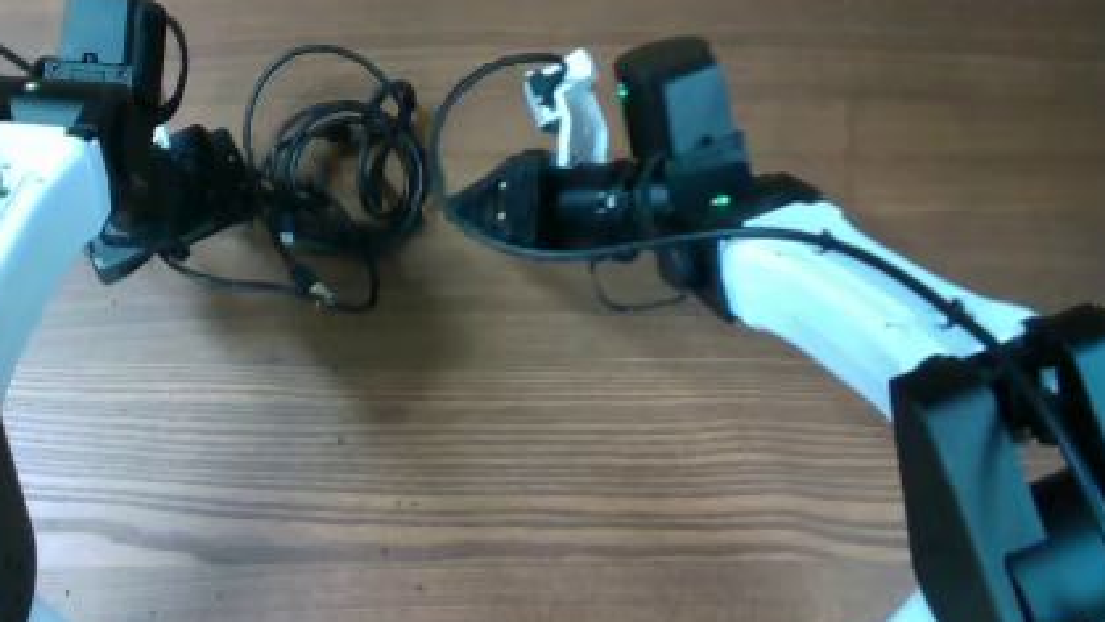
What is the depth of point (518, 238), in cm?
77.8
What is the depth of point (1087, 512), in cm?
46.5
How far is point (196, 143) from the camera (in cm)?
79.2
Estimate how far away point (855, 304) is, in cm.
54.0
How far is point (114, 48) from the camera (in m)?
0.677
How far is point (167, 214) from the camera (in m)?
0.757
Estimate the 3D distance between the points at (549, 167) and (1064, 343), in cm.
36.4
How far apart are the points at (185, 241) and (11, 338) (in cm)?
28.0
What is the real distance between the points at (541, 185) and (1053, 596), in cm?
39.4
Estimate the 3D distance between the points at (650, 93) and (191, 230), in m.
0.305
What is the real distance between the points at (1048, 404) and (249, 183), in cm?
49.8
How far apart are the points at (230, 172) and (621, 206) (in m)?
0.260
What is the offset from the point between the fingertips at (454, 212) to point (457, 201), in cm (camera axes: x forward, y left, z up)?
-1.3, -0.1, 0.7
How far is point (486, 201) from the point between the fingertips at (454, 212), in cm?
2.4
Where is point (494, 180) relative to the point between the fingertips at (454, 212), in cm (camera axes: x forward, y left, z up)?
-4.2, -2.6, 1.9
